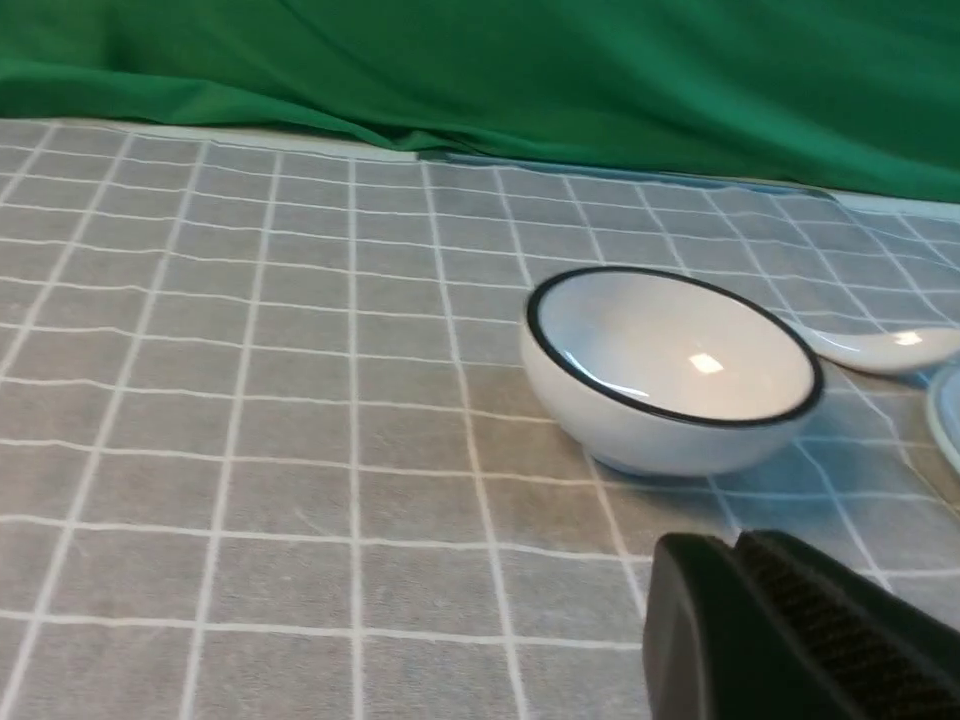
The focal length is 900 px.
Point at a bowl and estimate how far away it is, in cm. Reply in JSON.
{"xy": [675, 376], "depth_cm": 36.9}
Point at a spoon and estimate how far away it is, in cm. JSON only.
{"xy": [888, 353], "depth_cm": 43.1}
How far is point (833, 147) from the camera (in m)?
0.632
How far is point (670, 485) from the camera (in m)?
0.353
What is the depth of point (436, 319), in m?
0.434
